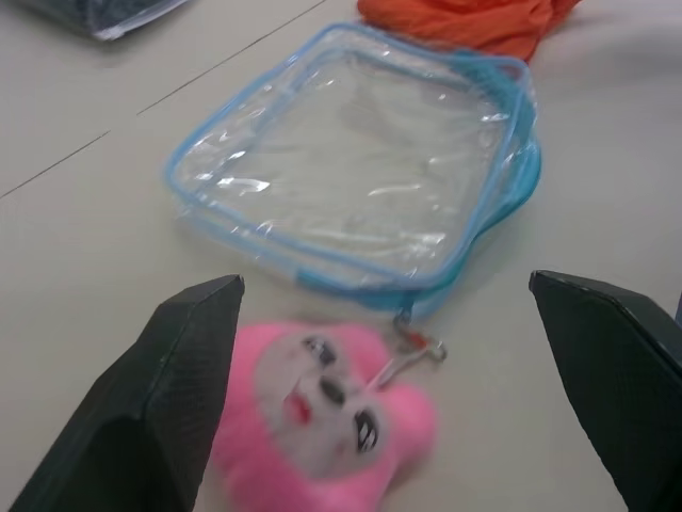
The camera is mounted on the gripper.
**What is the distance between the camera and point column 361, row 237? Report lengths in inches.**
10.1 in.

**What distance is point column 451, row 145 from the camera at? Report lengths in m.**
That's 0.302 m.

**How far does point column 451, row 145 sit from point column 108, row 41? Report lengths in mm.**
Somewhere around 348 mm.

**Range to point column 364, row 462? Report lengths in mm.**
147 mm.

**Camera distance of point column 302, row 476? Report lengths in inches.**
I'd say 5.4 in.

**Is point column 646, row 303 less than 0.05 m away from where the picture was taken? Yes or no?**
no

